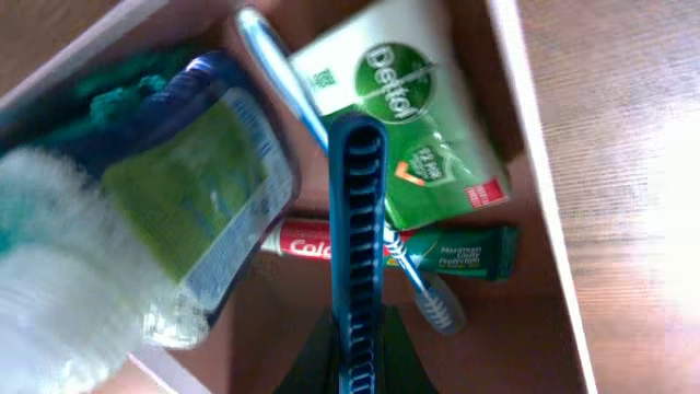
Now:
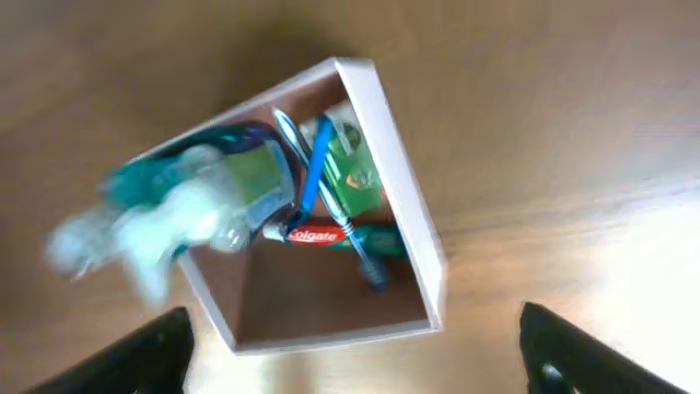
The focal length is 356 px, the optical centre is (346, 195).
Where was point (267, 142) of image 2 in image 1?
[224, 96]
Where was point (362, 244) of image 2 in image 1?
[420, 267]
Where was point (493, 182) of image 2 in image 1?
out of view
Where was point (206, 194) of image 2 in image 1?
[46, 301]
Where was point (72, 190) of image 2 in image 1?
out of view
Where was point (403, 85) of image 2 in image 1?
out of view
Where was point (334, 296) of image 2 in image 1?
hidden
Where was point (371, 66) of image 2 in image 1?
out of view
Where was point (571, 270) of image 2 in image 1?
out of view
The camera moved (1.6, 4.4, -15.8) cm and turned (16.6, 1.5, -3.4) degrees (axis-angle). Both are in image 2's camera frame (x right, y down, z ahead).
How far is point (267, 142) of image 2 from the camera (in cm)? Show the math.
In image 1: (224, 96)
Lens distortion: small
Corrected for the turn = (224, 96) rotated by (-16.6, -1.5, 3.4) degrees = (221, 194)
Shift in y = 194 - 142 = 52 px
Pixels from centre = 194 - 195 = -1 px
Depth = (focal length * move down - pixels from centre * move ahead) / shift = (356 * 4.4 - (-1) * (-15.8)) / 52 = (1566.4 - 15.8) / 52 = 1550.6 / 52 = 29.8 cm
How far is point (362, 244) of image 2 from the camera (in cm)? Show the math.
In image 1: (420, 267)
Lens distortion: small
Corrected for the turn = (420, 267) rotated by (-16.6, -1.5, 3.4) degrees = (410, 388)
Shift in y = 388 - 244 = 144 px
Pixels from centre = 388 - 195 = 193 px
Depth = (focal length * move down - pixels from centre * move ahead) / shift = (356 * 4.4 - 193 * (-15.8)) / 144 = (1566.4 - (-3049.4)) / 144 = 4615.8 / 144 = 32.1 cm
